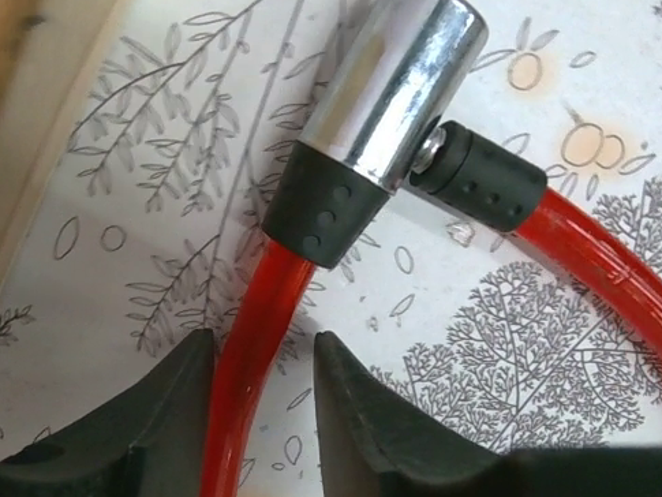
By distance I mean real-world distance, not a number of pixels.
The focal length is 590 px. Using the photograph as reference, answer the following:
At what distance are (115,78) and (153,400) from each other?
0.077 metres

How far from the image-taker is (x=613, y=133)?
154 mm

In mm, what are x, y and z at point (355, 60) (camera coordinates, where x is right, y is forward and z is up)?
(5, 124, 39)

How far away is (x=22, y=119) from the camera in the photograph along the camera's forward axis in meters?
0.095

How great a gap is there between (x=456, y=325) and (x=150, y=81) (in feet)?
0.322

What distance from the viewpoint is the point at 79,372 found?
14.4 cm

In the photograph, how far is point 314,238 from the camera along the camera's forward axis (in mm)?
127

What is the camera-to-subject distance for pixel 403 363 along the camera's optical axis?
0.158 meters

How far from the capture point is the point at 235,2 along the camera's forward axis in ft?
0.435

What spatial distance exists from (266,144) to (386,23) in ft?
0.125

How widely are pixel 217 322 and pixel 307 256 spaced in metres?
0.036

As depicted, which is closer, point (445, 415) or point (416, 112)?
point (416, 112)

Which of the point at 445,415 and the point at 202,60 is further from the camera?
the point at 445,415

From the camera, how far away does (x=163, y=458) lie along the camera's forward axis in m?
0.075

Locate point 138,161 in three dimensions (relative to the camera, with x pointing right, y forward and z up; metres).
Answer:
(-0.046, 0.136, 0.021)

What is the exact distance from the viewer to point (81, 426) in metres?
0.082

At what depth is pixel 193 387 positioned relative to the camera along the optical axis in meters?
0.106

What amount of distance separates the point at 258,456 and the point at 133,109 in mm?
96

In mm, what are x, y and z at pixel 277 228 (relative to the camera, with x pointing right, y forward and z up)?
(-12, 127, 4)

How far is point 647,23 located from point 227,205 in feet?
0.361

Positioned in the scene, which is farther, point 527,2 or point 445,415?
point 445,415
